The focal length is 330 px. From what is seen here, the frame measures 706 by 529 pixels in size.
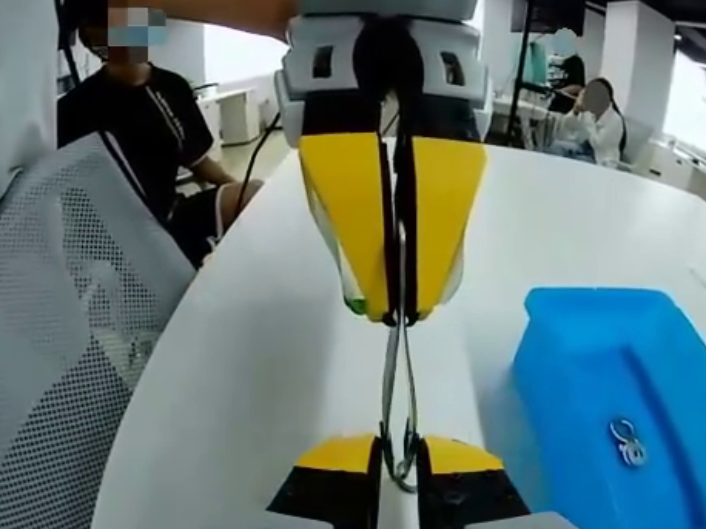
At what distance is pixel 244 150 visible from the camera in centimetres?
357.7

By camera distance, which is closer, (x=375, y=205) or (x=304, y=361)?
(x=375, y=205)

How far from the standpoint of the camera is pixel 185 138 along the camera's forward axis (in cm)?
82.0

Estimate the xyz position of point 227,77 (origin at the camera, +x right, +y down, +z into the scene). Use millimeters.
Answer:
(-1851, -2625, 3824)

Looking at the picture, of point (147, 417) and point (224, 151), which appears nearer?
point (147, 417)

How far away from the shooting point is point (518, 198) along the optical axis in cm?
38.9

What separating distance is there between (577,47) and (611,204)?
437.9 centimetres

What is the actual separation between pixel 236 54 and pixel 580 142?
4268 millimetres

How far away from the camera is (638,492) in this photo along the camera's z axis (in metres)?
0.086

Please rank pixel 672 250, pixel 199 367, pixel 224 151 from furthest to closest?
pixel 224 151
pixel 672 250
pixel 199 367

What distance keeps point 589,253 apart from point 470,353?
209mm

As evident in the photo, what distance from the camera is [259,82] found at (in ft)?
12.612

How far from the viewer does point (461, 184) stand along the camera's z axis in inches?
3.22

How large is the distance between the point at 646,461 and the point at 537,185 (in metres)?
0.429

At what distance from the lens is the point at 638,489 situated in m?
0.088

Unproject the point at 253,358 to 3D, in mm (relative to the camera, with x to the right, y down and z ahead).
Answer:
(-63, 57, 190)

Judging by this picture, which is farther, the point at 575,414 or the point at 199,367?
the point at 199,367

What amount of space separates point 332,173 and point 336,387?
0.416ft

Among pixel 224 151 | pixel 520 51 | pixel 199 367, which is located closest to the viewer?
pixel 199 367

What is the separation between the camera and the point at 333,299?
0.234m

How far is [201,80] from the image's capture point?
149.81 inches

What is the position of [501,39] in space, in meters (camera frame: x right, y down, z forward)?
(1.647, -2.802, 2.963)

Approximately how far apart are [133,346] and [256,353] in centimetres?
11.6
